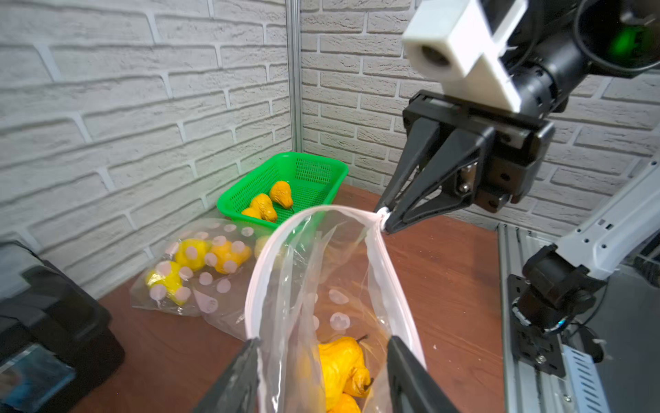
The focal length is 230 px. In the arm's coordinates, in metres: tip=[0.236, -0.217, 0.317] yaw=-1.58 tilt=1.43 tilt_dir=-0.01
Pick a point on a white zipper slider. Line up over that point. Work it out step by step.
White zipper slider: pixel (382, 213)
Going straight down, the gripper lands: below the image
Gap right in the image ~ 0.042 m
Gap up in the image ~ 0.091 m
Image right, in the arm's axes = (cos(yaw), sin(yaw)) = (cos(-1.58), sin(-1.58)) = (-0.009, -1.000)
Image up, in the arm's axes = (-sin(yaw), cos(yaw)) = (1.000, -0.009)
Move = gap right * image right + gap up * image up = 0.042 * (-0.009, -1.000) + 0.091 * (1.000, -0.009) = (0.091, -0.043) m
Goal = tip + move = (0.236, -0.217) + (0.091, -0.043) = (0.327, -0.260) m
Distance to move = sqrt(0.091**2 + (-0.043)**2) = 0.101 m
Lined up already (within 0.02 m)? 0.101 >= 0.02, so no
